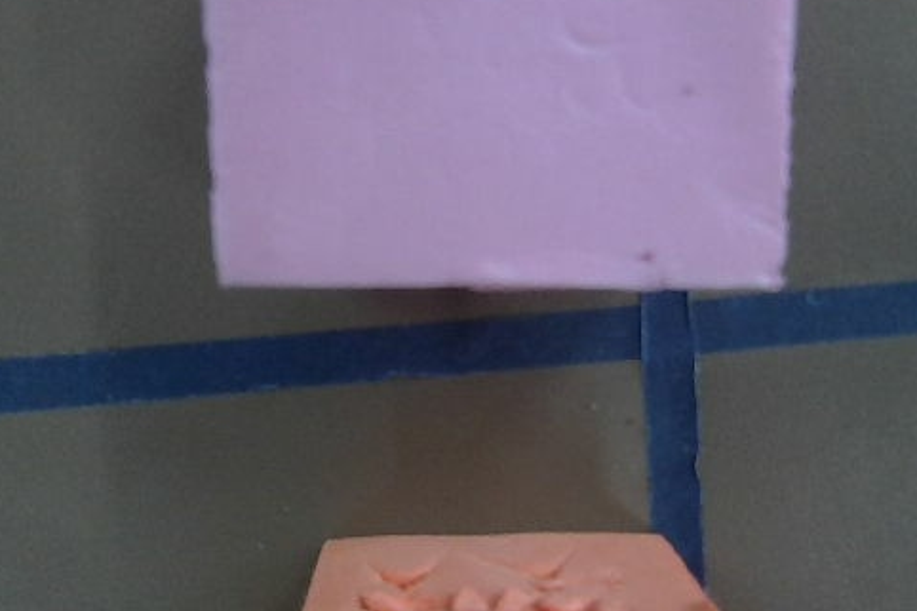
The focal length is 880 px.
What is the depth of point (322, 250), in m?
0.096
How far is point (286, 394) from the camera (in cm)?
15.8
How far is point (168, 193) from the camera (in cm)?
15.2
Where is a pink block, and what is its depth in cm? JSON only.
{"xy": [501, 67], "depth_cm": 9.4}
